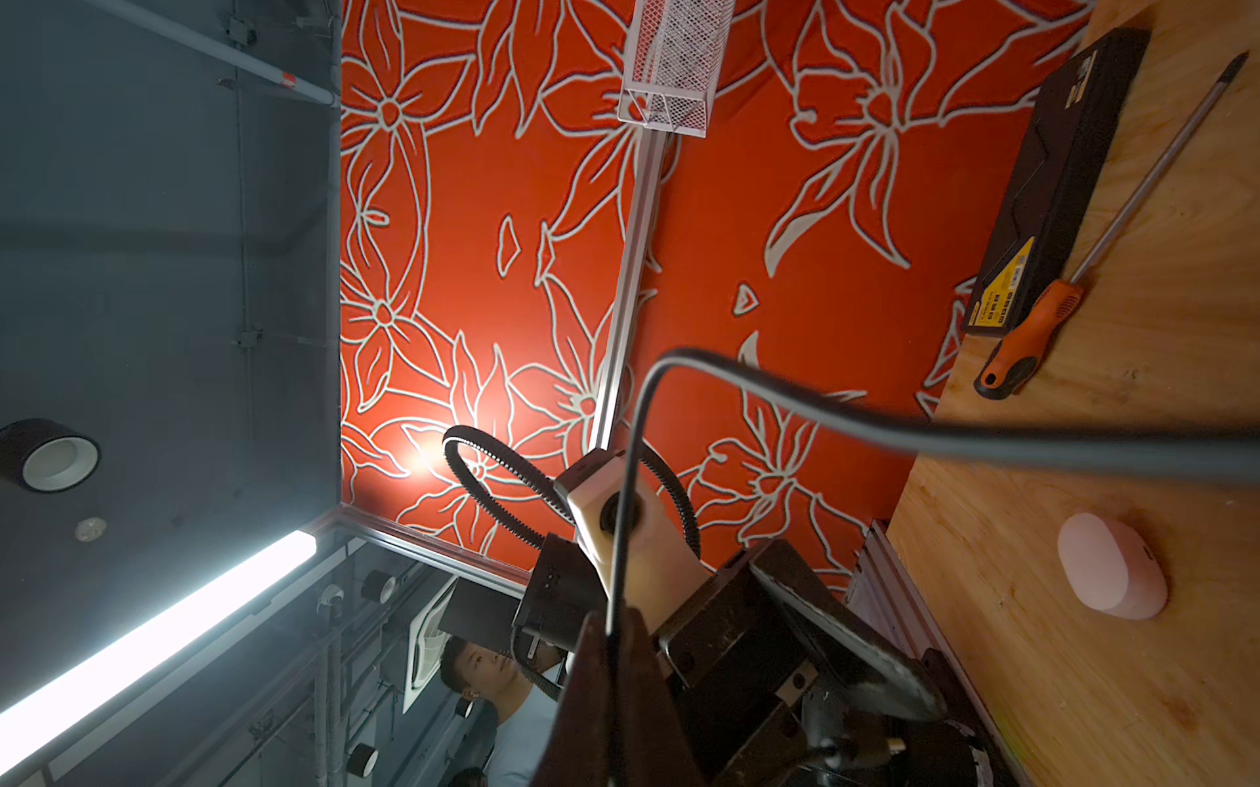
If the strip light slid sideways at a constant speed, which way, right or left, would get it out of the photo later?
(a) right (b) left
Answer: a
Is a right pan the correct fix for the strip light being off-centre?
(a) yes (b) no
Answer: b
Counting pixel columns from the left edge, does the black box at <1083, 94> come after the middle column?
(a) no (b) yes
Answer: b
